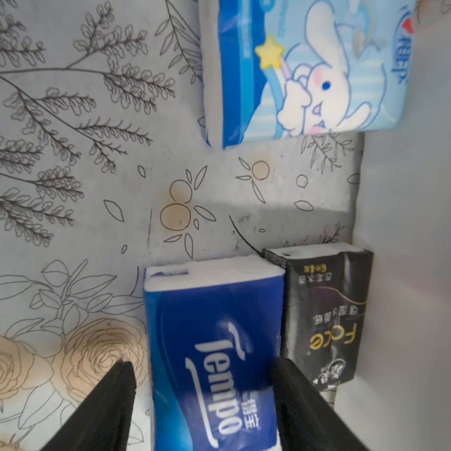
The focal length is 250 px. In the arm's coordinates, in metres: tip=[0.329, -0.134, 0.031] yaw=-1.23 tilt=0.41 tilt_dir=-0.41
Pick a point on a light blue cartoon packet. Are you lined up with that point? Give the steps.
Light blue cartoon packet: at (308, 64)
Going straight down, the gripper lands at: (198, 370)
Offset right in the picture: about 0.033 m
Offset up in the picture: about 0.100 m
Picture right, in the arm's axes = (cos(yaw), sin(yaw)) = (cos(-1.23), sin(-1.23)) = (0.334, -0.942)
Picture up, in the arm's axes = (-sin(yaw), cos(yaw)) = (0.942, 0.334)
Move = offset right * picture right + offset up * picture up = 0.033 * (0.334, -0.942) + 0.100 * (0.942, 0.334) = (0.105, 0.002) m
Target = tip + move = (0.329, -0.134) + (0.105, 0.002) = (0.434, -0.132) m
Distance to move = sqrt(0.105^2 + 0.002^2) = 0.105 m
Lined up (within 0.02 m)? 0.105 >= 0.02, so no
